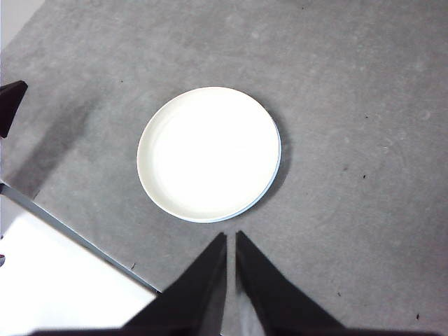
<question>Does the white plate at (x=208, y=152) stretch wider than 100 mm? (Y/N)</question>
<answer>Y</answer>
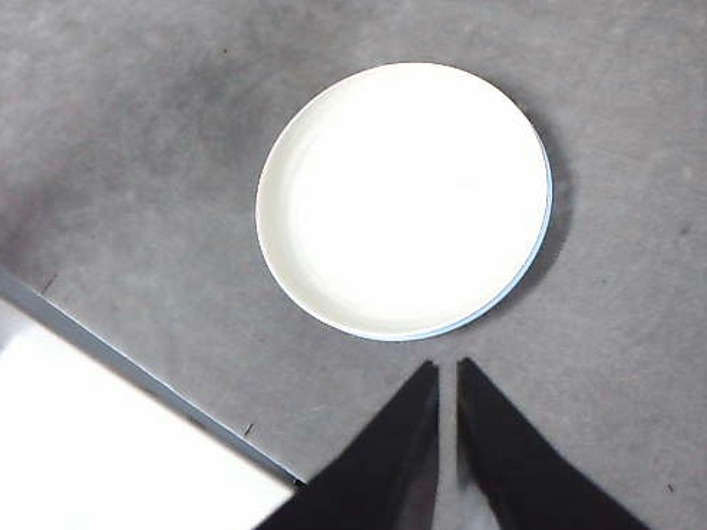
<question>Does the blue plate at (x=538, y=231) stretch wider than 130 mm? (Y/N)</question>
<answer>Y</answer>
